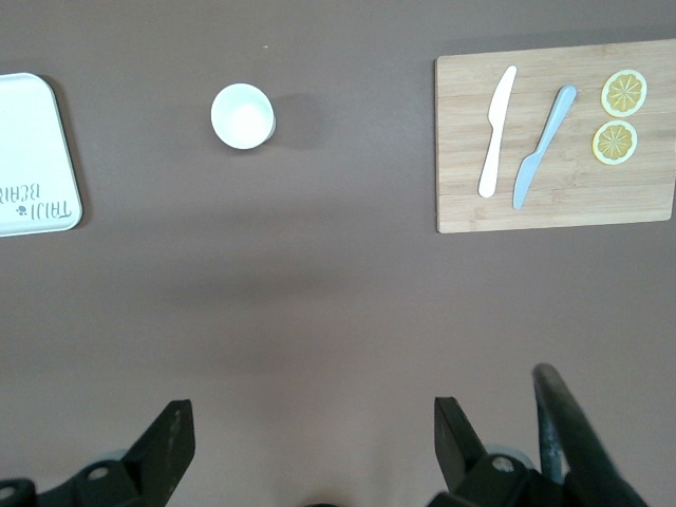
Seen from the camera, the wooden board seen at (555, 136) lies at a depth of 0.560 m.
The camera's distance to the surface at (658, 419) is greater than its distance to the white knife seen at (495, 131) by 0.105 m.
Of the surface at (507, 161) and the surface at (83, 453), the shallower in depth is the surface at (507, 161).
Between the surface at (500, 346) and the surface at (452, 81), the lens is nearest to the surface at (452, 81).
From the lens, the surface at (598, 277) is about 0.612 m away.
